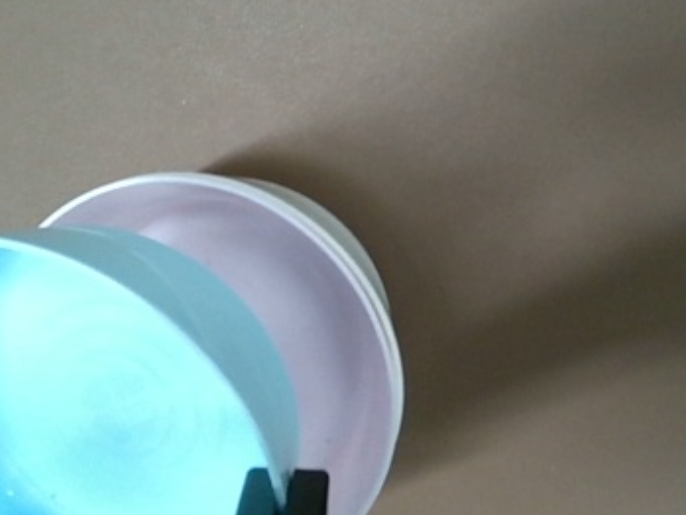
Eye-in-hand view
If you stretched a string from the surface at (494, 240) straight to the blue bowl @ (4, 425), how long would it be?
A. 0.081 meters
B. 0.148 meters

B.

If you stretched a string from the surface at (417, 87) straight to the pink bowl @ (297, 335), how long would it be?
A. 0.086 meters
B. 0.178 meters

A.

If you stretched a string from the surface at (639, 303) straight to the surface at (289, 484), how long would it be?
A. 0.870 meters
B. 0.248 meters
C. 0.133 meters
D. 0.465 meters

C.

If you stretched a string from the surface at (405, 500) straight to the surface at (217, 415), how long would it be?
A. 0.107 meters
B. 0.076 meters

A.

distance from camera to the surface at (217, 415)?
A. 0.285 meters
B. 0.190 meters

B.

Compared with the pink bowl @ (297, 335), is the blue bowl @ (4, 425) farther from the camera?
A. No
B. Yes

A.

